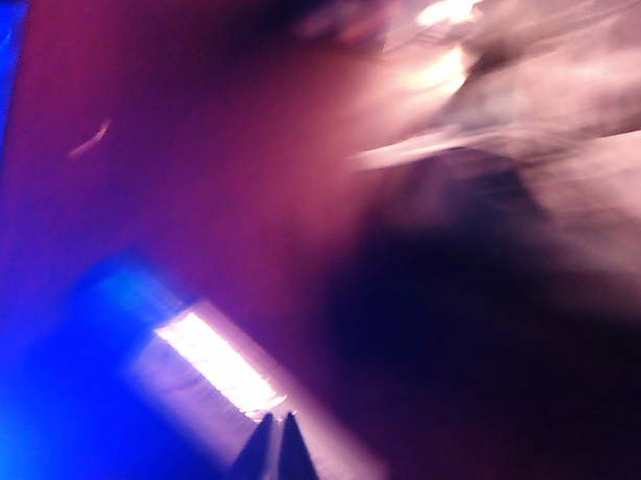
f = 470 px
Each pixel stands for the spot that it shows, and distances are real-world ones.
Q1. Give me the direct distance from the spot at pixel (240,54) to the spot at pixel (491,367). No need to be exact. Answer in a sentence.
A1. That's roughly 243 mm.

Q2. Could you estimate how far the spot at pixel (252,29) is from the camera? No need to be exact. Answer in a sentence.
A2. The camera is 314 mm from the spot at pixel (252,29).

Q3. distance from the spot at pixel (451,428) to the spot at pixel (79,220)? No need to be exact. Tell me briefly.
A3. Best guess: 224 mm.

